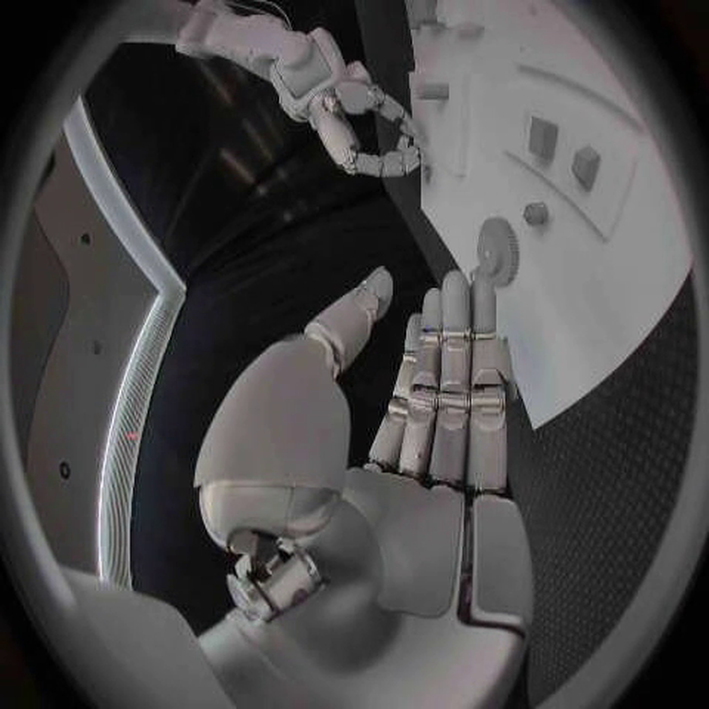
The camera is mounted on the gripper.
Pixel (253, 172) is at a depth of 99 cm.
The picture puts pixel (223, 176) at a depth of 95 cm.
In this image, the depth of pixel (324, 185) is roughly 113 cm.
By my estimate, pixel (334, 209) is 125 cm from the camera.
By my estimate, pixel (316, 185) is 113 cm from the camera.
